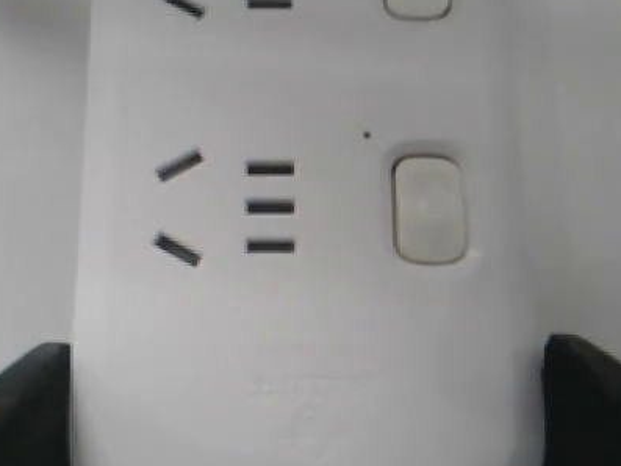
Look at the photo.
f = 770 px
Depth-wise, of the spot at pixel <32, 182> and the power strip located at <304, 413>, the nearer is the power strip located at <304, 413>.
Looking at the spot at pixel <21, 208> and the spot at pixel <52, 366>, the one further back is the spot at pixel <21, 208>.
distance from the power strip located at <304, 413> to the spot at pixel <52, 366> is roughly four centimetres
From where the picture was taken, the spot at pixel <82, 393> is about ten centimetres away.
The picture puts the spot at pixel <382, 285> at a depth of eleven centimetres.
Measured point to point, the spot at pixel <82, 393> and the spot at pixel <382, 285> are four centimetres apart.
